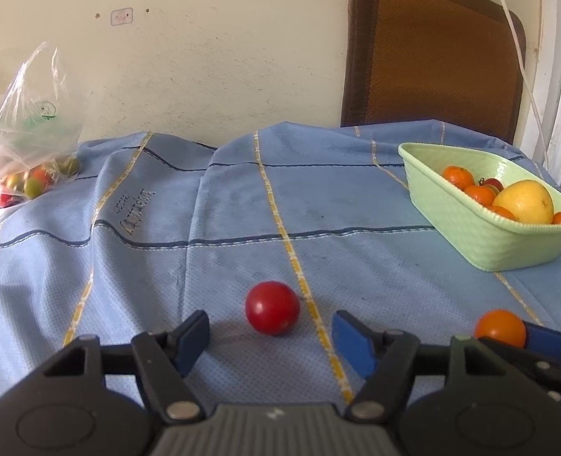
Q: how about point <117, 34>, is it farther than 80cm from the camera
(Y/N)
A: N
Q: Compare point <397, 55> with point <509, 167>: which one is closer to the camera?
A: point <509, 167>
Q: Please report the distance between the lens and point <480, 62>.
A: 38.6cm
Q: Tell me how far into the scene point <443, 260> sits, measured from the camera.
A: 21.2cm
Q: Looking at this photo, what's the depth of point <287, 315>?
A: 14.4cm
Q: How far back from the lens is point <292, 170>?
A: 35.4cm
